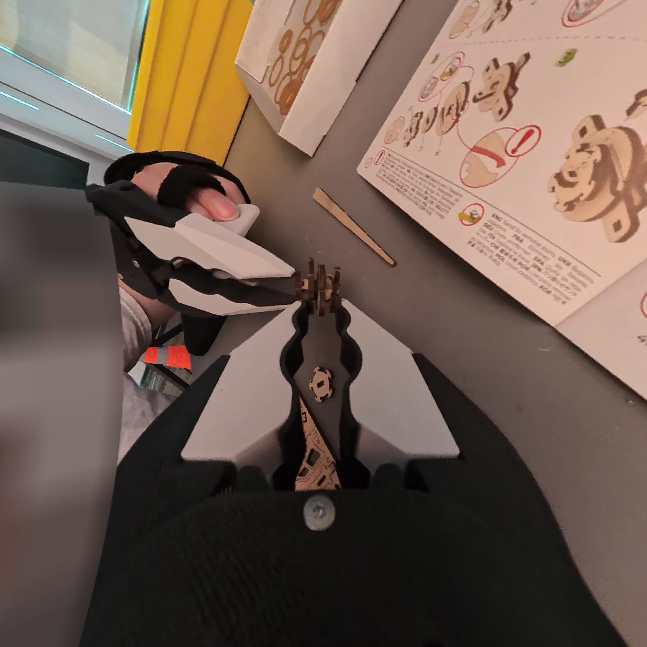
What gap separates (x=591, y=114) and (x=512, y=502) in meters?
0.113

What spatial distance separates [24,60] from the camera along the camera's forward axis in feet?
5.623

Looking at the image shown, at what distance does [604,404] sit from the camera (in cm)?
8.7

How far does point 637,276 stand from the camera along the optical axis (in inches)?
3.28

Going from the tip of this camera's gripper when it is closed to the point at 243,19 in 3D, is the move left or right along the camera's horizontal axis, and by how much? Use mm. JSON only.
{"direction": "left", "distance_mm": 83}

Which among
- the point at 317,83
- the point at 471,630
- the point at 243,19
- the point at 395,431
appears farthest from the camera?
the point at 243,19

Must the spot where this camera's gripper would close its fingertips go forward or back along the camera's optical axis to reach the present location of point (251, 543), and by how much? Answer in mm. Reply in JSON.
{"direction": "back", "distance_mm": 107}

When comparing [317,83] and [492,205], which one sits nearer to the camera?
[492,205]

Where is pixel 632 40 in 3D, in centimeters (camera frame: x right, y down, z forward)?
(8.9, -8.2, 7.9)

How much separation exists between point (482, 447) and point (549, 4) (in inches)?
6.16

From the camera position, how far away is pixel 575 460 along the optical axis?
90 millimetres

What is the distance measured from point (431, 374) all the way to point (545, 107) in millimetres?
99

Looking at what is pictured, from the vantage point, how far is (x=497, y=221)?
0.100 m

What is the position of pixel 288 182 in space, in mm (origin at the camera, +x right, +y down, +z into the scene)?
(-32, -129, 248)

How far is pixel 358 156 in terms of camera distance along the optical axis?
18.4cm

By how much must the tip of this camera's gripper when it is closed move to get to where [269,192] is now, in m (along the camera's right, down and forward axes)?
(-0.053, -0.119, 0.122)

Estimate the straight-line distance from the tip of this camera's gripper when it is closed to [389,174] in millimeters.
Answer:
81

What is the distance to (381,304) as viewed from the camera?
0.514ft

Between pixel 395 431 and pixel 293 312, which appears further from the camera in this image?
pixel 293 312

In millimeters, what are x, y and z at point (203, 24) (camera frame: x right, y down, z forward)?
(-122, -305, 277)

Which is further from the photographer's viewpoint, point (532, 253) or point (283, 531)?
point (532, 253)

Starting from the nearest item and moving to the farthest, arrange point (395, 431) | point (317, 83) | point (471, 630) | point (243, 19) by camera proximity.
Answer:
point (471, 630) → point (395, 431) → point (317, 83) → point (243, 19)

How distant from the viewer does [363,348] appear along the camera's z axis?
0.319 ft

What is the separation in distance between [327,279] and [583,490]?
0.418ft

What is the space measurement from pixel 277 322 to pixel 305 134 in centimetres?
17.3

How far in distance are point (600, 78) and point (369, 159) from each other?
0.361ft

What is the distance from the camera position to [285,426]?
0.070m
